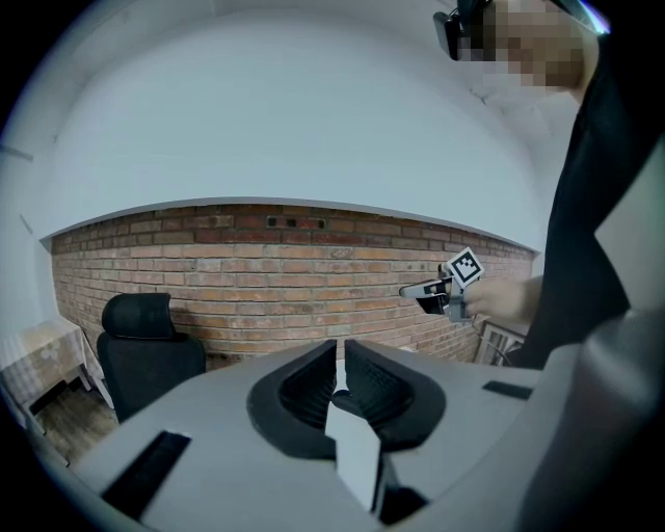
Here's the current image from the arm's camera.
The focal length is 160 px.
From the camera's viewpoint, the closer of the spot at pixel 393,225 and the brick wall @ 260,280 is the brick wall @ 260,280.
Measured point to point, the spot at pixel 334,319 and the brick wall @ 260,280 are 35 cm apart.
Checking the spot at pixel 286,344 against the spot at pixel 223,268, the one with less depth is the spot at pixel 223,268.
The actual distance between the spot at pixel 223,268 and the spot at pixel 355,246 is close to 55 cm.
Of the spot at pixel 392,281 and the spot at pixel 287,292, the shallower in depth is the spot at pixel 287,292.
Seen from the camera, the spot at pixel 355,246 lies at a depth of 67 cm.
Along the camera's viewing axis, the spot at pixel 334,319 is 67 cm out.
